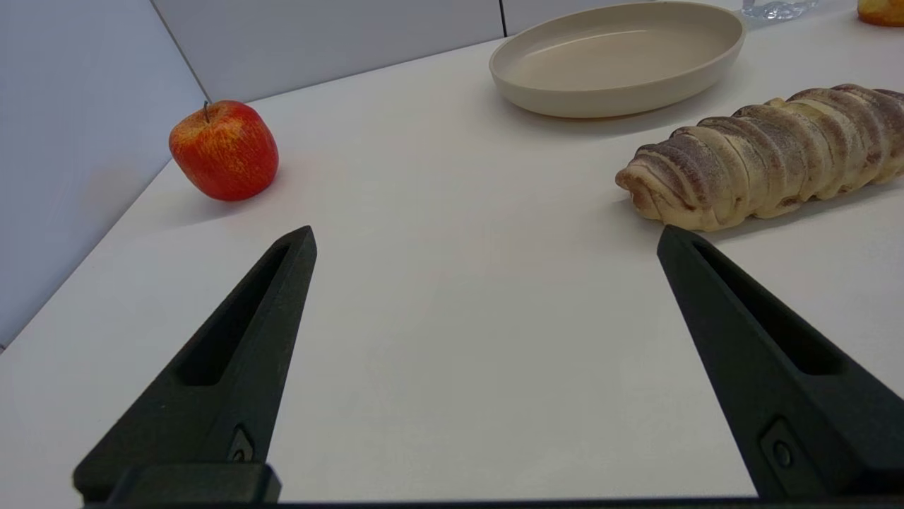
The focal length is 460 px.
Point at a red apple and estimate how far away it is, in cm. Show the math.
Pixel: (224, 153)
Opposite edges: (197, 111), (257, 192)
Size in the image = √((257 - 197)² + (192 - 111)²) = 101 px
Physical size ≈ 8.1 cm
Distance from the camera = focal length × physical size / size in the image = 460 × 8.1 / 101 = 36.9 cm
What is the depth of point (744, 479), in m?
0.155
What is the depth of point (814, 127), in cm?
22.6
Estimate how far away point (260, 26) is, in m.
0.568
